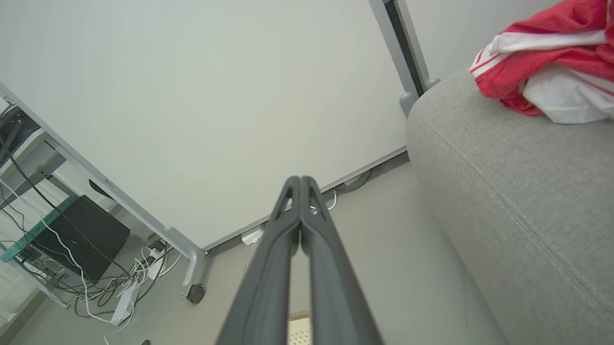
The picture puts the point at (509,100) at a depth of 26.8 centimeters.
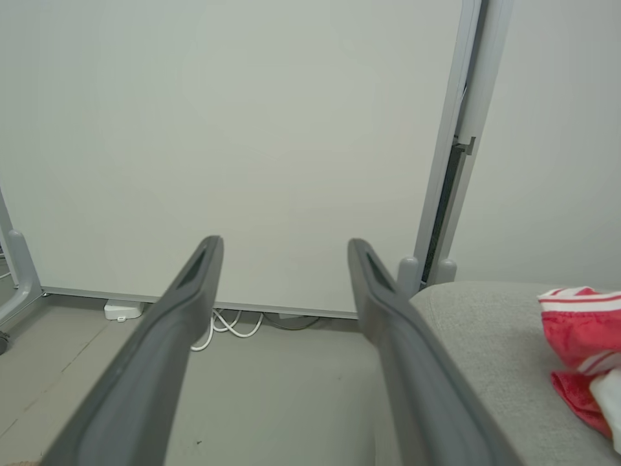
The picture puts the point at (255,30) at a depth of 53.5 centimeters.
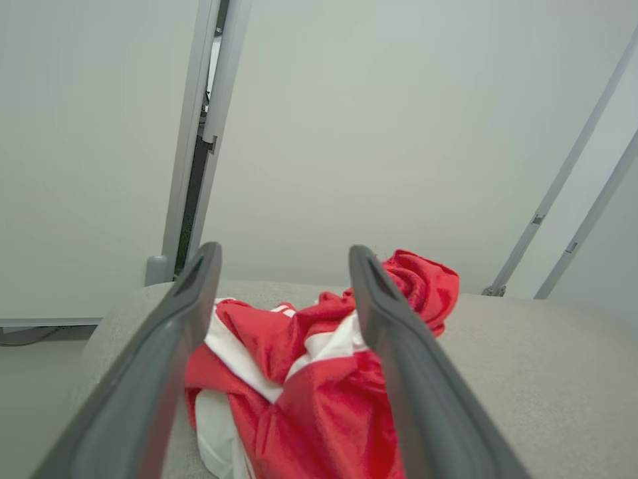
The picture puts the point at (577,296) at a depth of 91.1 centimeters.
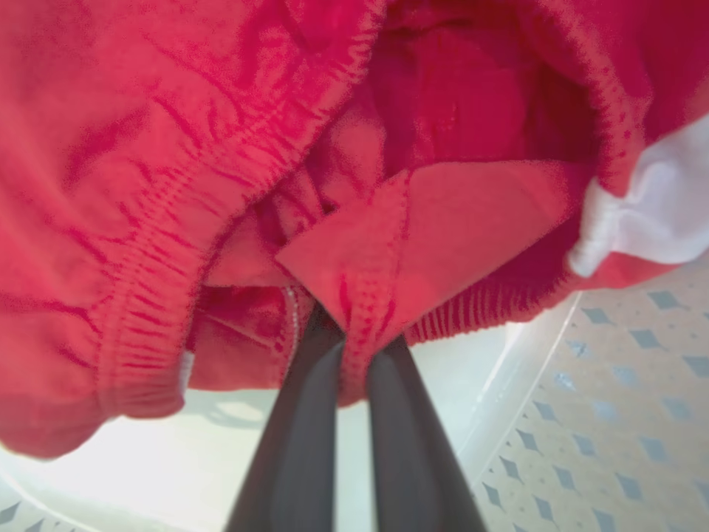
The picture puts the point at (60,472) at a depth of 14.3 centimeters.
